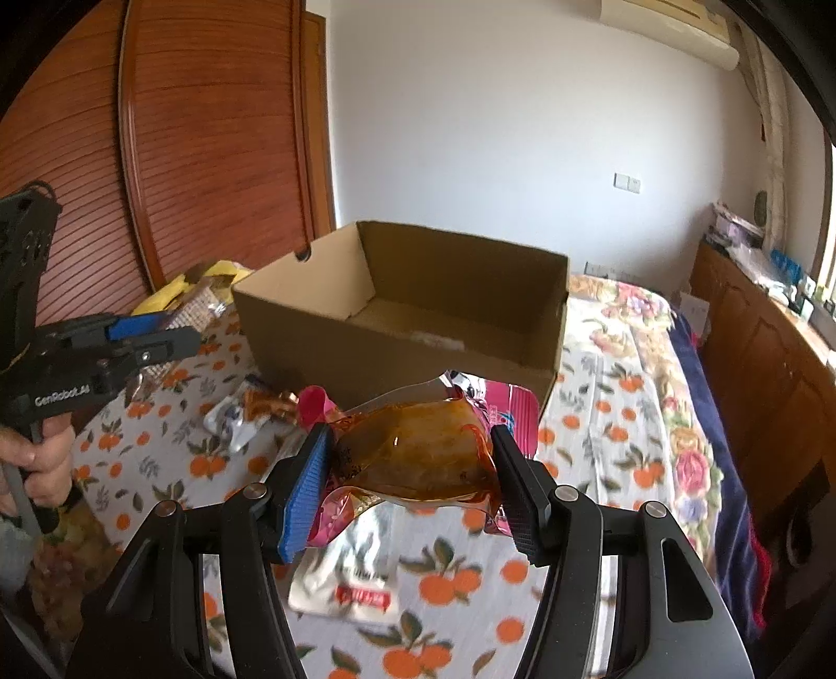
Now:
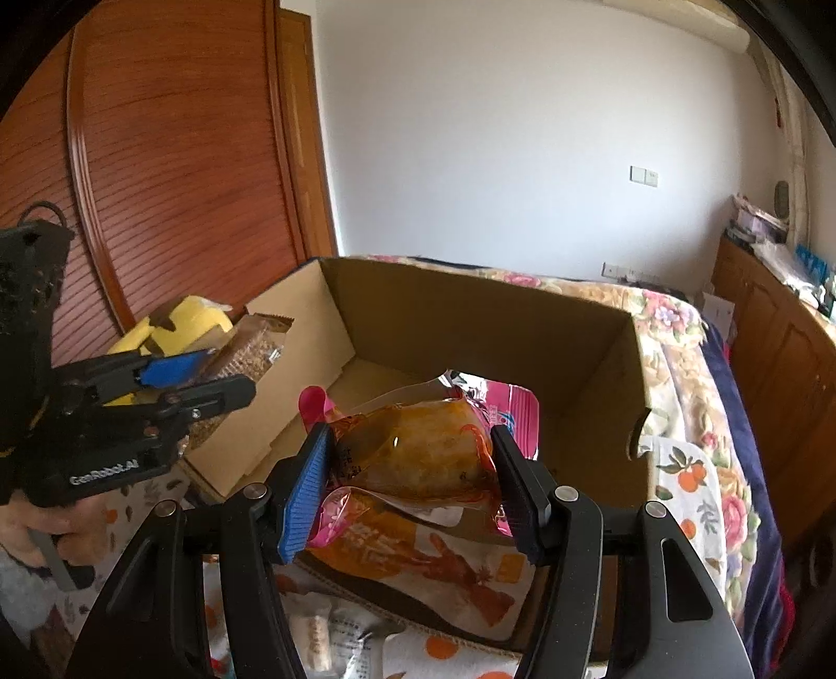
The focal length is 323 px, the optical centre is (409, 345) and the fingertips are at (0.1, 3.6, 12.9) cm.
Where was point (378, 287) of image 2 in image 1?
[398, 242]
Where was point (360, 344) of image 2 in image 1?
[380, 287]
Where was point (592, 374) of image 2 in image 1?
[546, 304]
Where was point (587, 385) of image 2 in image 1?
[543, 312]
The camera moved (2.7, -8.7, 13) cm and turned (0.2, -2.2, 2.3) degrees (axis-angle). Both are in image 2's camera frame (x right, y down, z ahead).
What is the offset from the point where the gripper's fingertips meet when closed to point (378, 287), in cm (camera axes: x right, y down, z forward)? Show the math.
Match in image 1: (398, 242)
Lens distortion: too large to triangulate
Estimated depth ≈ 30.7 cm
Right of the camera = (x − centre x) × depth / focal length = (378 − 409) × 30.7 / 323 = -2.9 cm
Down from the camera = (y − centre y) × depth / focal length = (287 − 345) × 30.7 / 323 = -5.5 cm
Offset = (right, down, depth) − fingertips = (-2.9, -5.5, 30.7) − (0.1, 3.6, 12.9) = (-3.0, -9.1, 17.8) cm
Between the fingers? no
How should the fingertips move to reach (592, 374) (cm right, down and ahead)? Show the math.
Match in image 1: (546, 304)
Lens distortion: too large to triangulate
Estimated depth ≈ 24.6 cm
Right of the camera ≈ 15.9 cm
Down from the camera ≈ 2.5 cm
Offset = (right, down, depth) − fingertips = (15.9, 2.5, 24.6) − (0.1, 3.6, 12.9) = (15.8, -1.1, 11.7) cm
Between the fingers? no
